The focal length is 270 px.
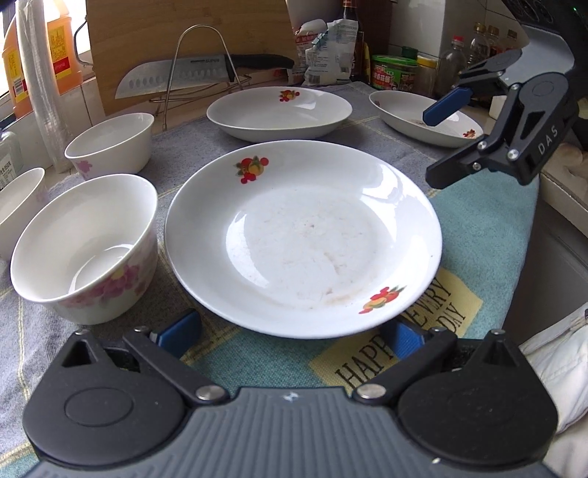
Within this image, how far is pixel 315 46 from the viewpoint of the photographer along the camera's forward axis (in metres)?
0.434

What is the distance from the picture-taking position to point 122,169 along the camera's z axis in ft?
0.757

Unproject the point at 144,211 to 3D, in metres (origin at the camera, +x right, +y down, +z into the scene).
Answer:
(-0.098, -0.024, 0.163)

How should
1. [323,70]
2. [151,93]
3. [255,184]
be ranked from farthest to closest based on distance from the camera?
[323,70] > [151,93] > [255,184]

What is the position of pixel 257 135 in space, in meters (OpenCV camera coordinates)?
(-0.035, -0.114, 0.263)

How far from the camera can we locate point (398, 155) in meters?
0.291

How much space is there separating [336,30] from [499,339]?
22.90 inches

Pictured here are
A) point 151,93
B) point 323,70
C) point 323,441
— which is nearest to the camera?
point 323,441

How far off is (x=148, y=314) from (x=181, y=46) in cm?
37.8

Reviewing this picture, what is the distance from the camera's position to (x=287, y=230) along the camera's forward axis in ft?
0.650

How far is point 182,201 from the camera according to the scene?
0.180 metres

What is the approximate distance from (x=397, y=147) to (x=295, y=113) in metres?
0.151

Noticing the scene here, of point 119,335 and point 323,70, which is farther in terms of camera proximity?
point 323,70

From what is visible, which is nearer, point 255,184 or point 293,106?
point 255,184

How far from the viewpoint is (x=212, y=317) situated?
0.154m

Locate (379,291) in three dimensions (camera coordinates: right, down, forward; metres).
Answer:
(0.052, 0.026, 0.157)

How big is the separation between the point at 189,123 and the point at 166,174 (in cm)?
13.6

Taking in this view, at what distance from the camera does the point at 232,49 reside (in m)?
0.352

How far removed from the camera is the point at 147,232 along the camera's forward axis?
13.3 centimetres

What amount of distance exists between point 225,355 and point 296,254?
80mm

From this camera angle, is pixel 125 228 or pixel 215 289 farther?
pixel 125 228

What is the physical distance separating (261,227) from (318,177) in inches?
2.91

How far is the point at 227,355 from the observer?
0.140m
